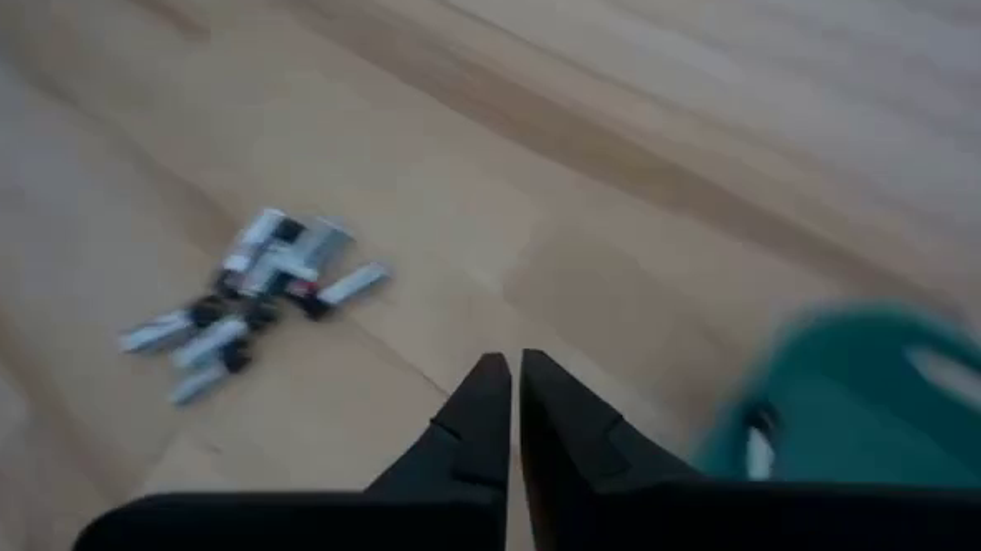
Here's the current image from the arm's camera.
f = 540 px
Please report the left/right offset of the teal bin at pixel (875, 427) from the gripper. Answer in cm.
13.6 cm right.
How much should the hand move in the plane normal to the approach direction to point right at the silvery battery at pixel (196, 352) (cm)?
13.4 cm left; 6.8 cm down.
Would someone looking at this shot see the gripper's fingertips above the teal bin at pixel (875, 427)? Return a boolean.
True.
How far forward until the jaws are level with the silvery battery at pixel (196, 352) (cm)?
13.2 cm.
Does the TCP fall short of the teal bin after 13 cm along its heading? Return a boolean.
False
